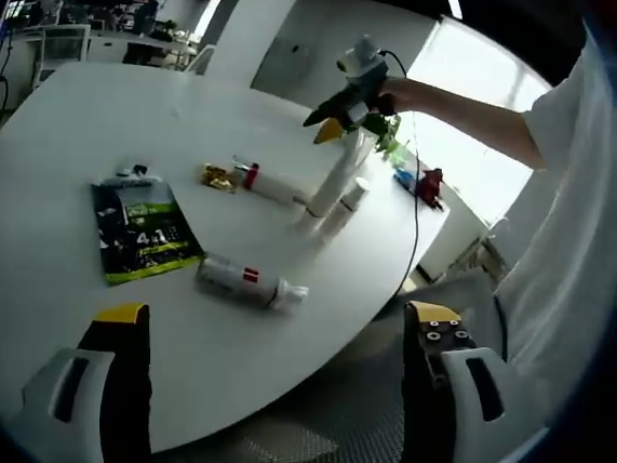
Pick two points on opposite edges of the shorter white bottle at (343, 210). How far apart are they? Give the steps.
Actual size ≈ 10.6 cm
Endpoints: (325, 235), (366, 180)
Size in pixels = √((366 - 325)² + (235 - 180)²) = 69 px
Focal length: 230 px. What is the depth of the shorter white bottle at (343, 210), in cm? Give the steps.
Distance = focal length · actual size / size in pixels = 230 · 10.6 / 69 = 35.3 cm
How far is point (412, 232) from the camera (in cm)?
63.2
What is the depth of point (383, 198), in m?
0.733
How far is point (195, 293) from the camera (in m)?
0.209
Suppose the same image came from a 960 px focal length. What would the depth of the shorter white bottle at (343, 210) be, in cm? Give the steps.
Distance = focal length · actual size / size in pixels = 960 · 10.6 / 69 = 147.5 cm
